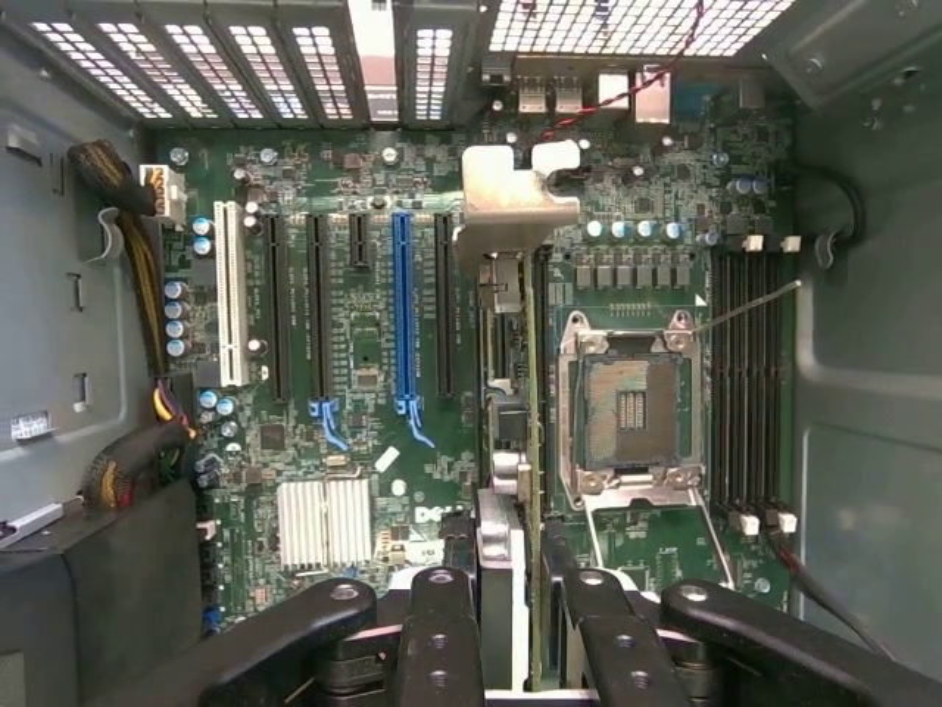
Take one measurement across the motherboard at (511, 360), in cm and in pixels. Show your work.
Physical size ≈ 27.0 cm
Endpoints: (176, 370), (711, 355)
Size in the image = √((711 - 176)² + (370 - 355)²) = 535 px
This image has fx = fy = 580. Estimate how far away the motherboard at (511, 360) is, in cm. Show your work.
Depth = focal length · physical size / size in the image = 580 · 27.0 / 535 = 29.3 cm
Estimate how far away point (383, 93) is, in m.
0.244
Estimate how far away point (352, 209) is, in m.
0.283
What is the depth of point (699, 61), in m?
0.262
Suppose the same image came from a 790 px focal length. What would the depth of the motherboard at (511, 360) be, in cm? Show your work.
Depth = focal length · physical size / size in the image = 790 · 27.0 / 535 = 39.9 cm
